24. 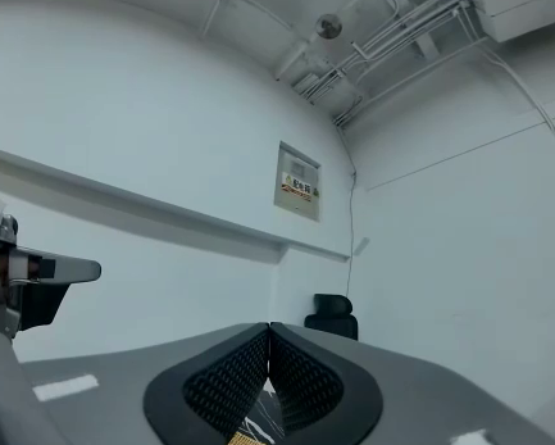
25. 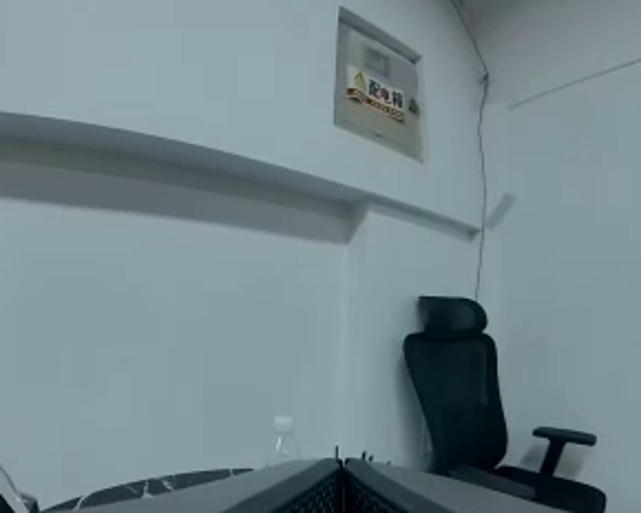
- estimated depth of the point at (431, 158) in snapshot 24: 1244 mm.
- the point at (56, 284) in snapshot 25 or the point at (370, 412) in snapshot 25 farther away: The point at (370, 412) in snapshot 25.
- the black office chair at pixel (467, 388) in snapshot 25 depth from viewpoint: 1069 mm.
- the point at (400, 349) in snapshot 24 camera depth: 1061 mm.
